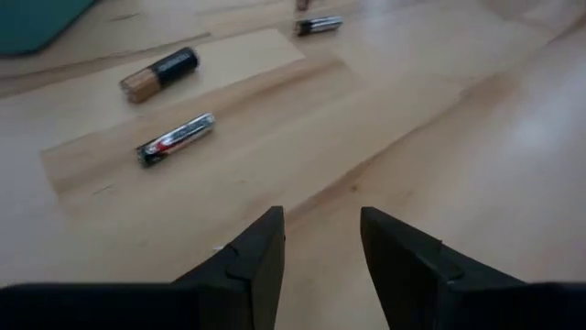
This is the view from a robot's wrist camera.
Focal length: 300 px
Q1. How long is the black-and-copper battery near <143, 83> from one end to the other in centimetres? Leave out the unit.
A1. 4.8

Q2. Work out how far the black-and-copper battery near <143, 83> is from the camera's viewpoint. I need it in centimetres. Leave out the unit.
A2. 16.8

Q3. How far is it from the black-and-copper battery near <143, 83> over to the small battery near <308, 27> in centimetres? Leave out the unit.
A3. 13.6

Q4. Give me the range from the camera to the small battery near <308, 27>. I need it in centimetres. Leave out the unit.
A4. 23.7

